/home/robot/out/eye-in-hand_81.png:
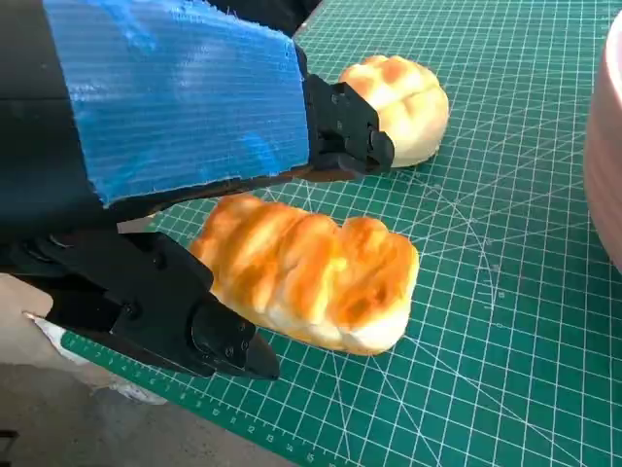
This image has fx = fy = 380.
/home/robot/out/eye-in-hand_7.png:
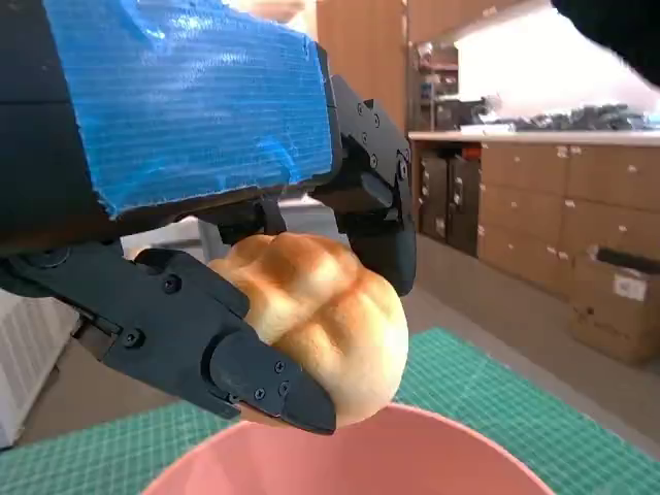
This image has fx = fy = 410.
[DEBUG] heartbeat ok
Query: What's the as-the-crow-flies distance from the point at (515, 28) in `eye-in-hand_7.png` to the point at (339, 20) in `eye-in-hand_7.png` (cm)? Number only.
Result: 157.4
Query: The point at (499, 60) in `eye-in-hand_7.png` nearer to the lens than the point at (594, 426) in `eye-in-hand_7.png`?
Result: no
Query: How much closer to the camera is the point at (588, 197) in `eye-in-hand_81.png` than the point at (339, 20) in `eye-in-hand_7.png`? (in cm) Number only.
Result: 345.0
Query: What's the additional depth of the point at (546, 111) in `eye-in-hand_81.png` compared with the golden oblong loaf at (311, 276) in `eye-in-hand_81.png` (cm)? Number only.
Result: 9.3
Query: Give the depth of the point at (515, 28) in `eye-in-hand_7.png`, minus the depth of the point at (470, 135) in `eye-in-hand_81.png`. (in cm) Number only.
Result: 244.9
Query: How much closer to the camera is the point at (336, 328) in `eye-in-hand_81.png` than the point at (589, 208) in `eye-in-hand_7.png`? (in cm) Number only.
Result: 175.1
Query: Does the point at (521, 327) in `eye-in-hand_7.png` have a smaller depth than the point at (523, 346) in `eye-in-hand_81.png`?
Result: no
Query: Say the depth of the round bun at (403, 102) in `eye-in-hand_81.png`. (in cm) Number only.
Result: 22.0
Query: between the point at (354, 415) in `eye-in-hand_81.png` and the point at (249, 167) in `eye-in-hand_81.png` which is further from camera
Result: point at (354, 415) in `eye-in-hand_81.png`
